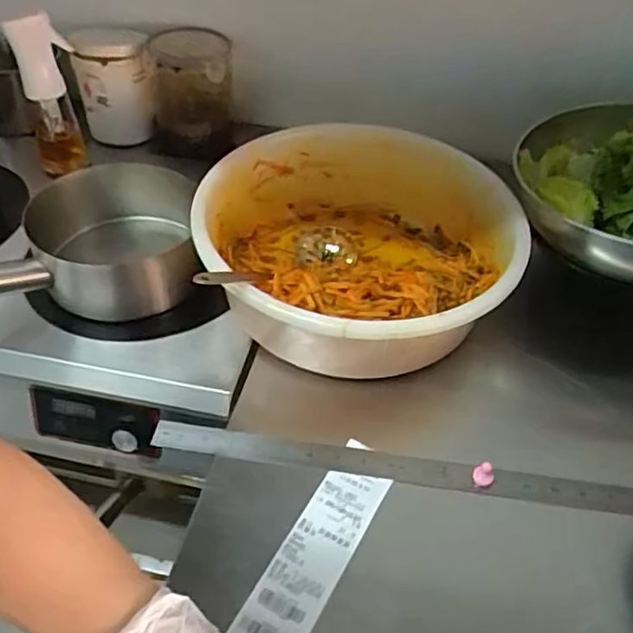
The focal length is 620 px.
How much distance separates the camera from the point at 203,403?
2.103 feet

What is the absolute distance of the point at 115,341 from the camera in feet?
2.225

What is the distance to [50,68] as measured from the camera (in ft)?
2.667

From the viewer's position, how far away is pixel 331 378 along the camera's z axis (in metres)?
0.656

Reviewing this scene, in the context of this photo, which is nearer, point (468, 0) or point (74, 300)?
point (74, 300)

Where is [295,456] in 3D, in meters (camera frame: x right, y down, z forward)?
(-0.020, 0.134, 0.591)

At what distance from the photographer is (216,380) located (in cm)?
64.0

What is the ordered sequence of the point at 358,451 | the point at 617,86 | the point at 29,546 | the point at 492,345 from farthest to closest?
the point at 617,86, the point at 492,345, the point at 358,451, the point at 29,546

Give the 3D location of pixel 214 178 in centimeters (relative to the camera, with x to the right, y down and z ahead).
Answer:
(-11.6, -15.6, 70.1)

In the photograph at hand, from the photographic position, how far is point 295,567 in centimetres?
51.5

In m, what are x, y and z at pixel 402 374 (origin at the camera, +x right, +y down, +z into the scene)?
(0.092, 0.062, 0.661)

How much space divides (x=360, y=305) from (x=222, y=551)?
10.03 inches

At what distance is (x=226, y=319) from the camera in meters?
0.704

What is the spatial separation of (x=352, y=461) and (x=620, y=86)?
0.807 metres

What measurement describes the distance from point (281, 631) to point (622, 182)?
1.879 ft

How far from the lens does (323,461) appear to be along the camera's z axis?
0.588 m

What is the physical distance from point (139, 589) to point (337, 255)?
49.2 centimetres

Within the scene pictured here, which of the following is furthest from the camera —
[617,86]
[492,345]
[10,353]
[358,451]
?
[617,86]

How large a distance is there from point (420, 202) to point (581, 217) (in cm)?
22.6

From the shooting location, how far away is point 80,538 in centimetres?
33.1

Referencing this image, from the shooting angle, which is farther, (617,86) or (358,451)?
(617,86)

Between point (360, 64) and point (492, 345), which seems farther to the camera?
point (360, 64)

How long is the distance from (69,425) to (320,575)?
0.371m
